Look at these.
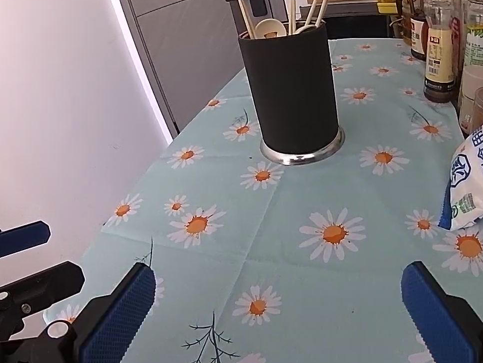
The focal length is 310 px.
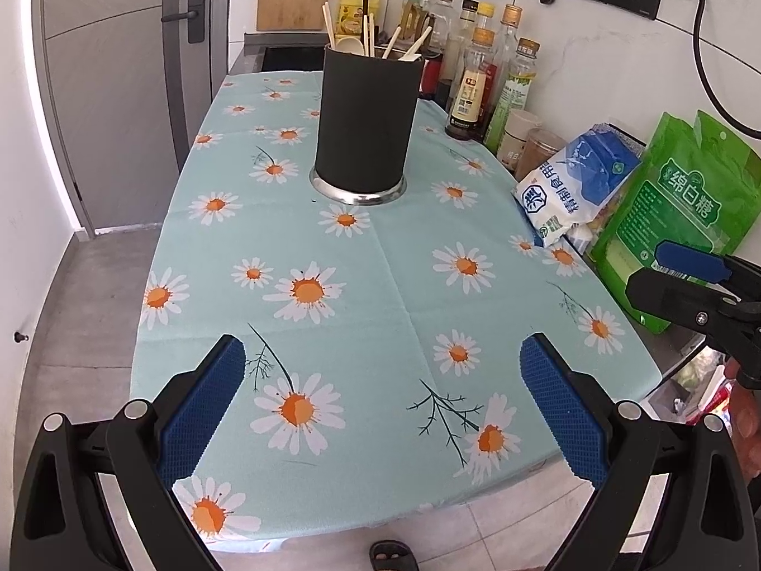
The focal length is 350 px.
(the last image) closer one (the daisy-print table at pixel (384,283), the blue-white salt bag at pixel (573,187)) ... The daisy-print table
